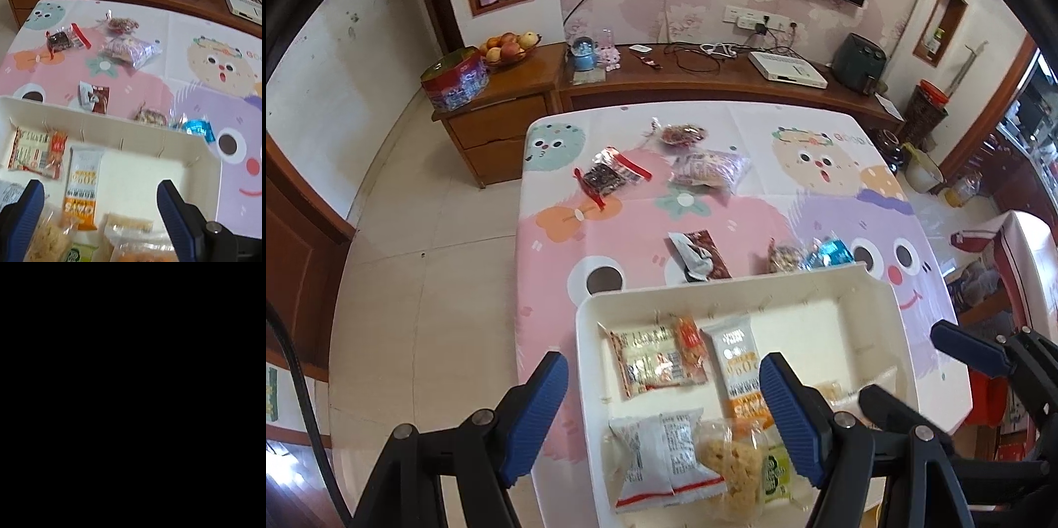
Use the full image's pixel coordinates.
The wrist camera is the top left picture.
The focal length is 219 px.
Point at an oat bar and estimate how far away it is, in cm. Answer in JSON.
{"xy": [82, 185], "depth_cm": 29.5}
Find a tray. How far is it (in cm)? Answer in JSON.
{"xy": [202, 167], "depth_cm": 27.8}
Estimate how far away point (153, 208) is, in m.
0.295
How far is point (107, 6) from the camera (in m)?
0.493
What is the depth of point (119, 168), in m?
0.322
